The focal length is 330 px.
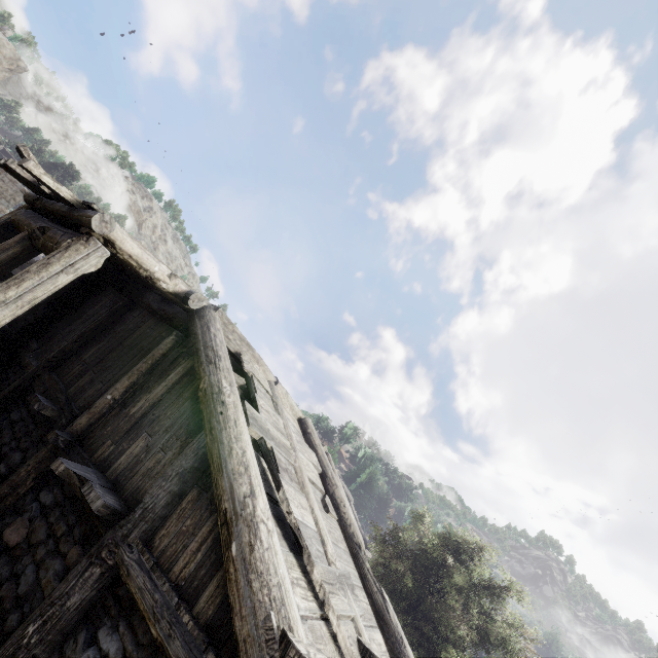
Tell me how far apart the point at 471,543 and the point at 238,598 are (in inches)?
666

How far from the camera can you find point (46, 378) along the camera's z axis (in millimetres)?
6477

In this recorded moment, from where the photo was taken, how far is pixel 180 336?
20.1ft

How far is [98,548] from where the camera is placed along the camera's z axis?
3.66 meters

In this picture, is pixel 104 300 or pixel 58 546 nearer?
pixel 58 546

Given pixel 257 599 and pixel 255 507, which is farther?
pixel 255 507

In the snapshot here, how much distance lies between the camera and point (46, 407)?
540cm

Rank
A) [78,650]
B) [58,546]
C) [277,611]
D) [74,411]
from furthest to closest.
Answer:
[74,411] > [58,546] > [78,650] > [277,611]

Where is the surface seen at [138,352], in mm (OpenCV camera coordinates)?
(-3652, 443, 6301)

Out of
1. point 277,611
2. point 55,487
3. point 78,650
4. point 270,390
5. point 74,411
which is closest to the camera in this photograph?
point 277,611

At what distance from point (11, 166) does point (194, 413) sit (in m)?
5.54

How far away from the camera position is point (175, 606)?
313 centimetres

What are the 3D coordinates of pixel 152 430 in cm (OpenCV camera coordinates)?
(-261, 150, 488)

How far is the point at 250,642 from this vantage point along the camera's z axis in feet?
8.95

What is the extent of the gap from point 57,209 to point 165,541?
567cm

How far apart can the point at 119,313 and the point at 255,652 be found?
698cm

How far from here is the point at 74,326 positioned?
306 inches

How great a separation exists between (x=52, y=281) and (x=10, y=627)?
4.02m

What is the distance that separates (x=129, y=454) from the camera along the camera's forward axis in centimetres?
469

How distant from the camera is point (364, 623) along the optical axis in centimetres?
536

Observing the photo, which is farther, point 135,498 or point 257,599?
point 135,498

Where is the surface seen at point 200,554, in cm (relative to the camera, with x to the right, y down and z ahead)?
(-136, 239, 349)

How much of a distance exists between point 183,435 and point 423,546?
16875 mm
